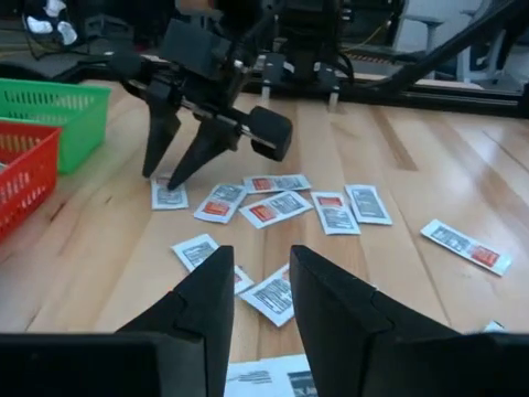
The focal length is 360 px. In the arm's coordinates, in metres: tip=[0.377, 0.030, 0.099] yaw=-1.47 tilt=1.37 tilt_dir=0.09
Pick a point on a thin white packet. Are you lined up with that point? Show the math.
Thin white packet: pixel (477, 253)
Spot straight below the gripper: below the image
Gap right in the image ≈ 0.187 m
Gap up in the image ≈ 0.136 m
Image right, in the arm's axes = (cos(yaw), sin(yaw)) = (cos(-1.47), sin(-1.47)) = (0.101, -0.995)
Image up, in the arm's axes = (-sin(yaw), cos(yaw)) = (0.995, 0.101)
Move = gap right * image right + gap up * image up = 0.187 * (0.101, -0.995) + 0.136 * (0.995, 0.101) = (0.154, -0.172) m
Goal = tip + move = (0.377, 0.030) + (0.154, -0.172) = (0.531, -0.142) m
Length of the move = sqrt(0.154^2 + (-0.172)^2) = 0.231 m
Lined up (within 0.02 m)? 0.231 >= 0.02, so no
